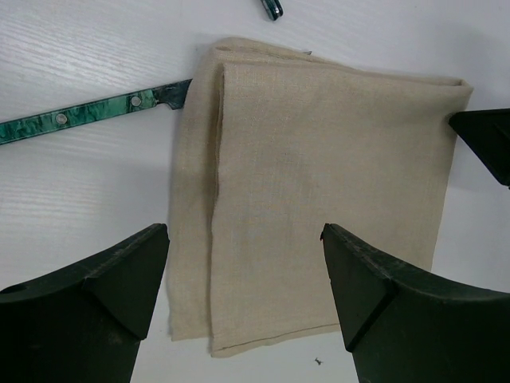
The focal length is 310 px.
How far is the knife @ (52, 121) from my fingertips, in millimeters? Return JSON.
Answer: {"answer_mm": 147}
